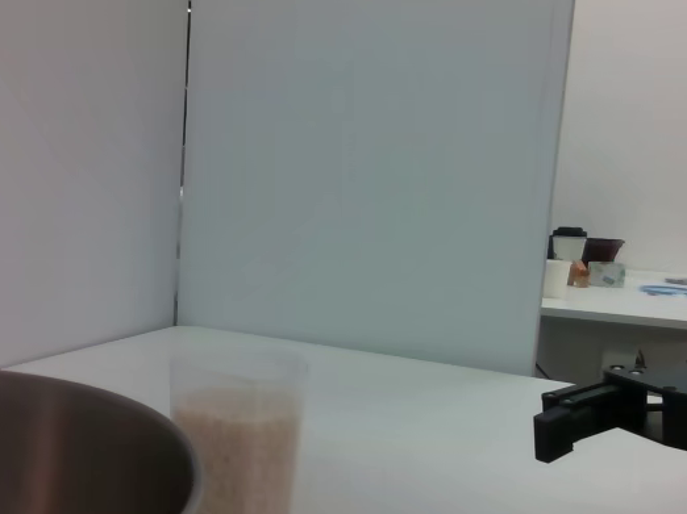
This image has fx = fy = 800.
Say which is nearer to the lens: the surface at (x=65, y=276) or the cup near (x=240, y=435). Return JSON. -> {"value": "cup near (x=240, y=435)"}
Camera distance of the side table near (x=640, y=300) in centimetres? Return JSON. -> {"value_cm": 158.8}
How far is the surface at (x=500, y=467) from where the picture was taken in centimetres? Return JSON. -> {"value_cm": 51.5}
Could you estimate how far the surface at (x=334, y=78) is from the camera in centimetres? Return JSON. -> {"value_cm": 83.0}
Checking: how far is the surface at (x=521, y=387) from my camera right now in centimetres? Return JSON. -> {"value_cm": 74.2}
how far away is the surface at (x=665, y=147) from the camera in this shot
(Unit: centimetres) Return JSON. -> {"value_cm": 214.3}
Hey, which is nearer the camera, the surface at (x=298, y=42) or the surface at (x=1, y=401)? Return JSON. -> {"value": "surface at (x=1, y=401)"}
